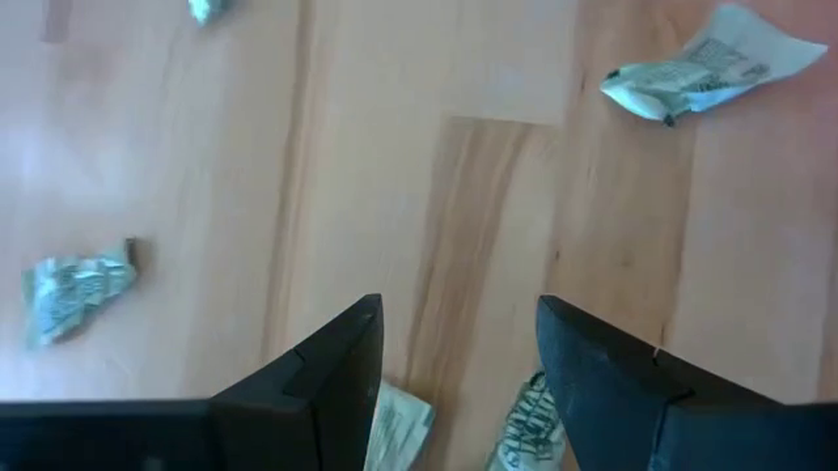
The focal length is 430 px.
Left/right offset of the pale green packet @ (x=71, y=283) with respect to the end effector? left 148 mm
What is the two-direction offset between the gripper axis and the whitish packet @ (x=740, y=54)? right 91 mm, up 65 mm
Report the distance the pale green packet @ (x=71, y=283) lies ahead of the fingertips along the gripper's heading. 51 mm
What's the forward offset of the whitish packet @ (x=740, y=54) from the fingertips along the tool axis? 50 mm
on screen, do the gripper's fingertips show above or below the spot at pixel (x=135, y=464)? above
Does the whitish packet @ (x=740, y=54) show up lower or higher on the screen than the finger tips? higher
